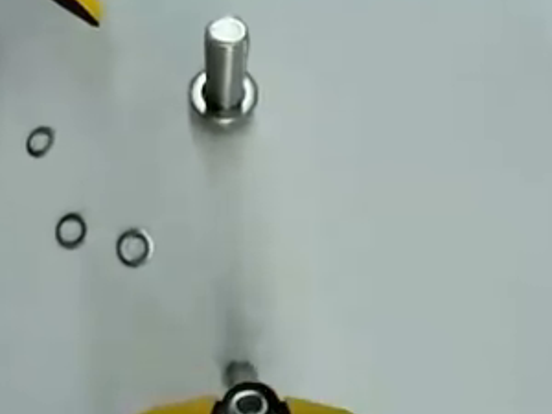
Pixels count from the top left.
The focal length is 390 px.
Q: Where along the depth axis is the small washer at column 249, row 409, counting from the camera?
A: 12.0 cm
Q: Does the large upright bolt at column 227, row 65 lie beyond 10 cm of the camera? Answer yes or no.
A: Yes
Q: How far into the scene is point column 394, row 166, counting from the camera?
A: 22.2 cm
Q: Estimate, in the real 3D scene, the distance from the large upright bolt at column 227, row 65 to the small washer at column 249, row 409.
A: 13.7 cm
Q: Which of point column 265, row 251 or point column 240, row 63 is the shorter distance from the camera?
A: Point column 240, row 63
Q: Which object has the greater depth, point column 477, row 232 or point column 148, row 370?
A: Point column 477, row 232
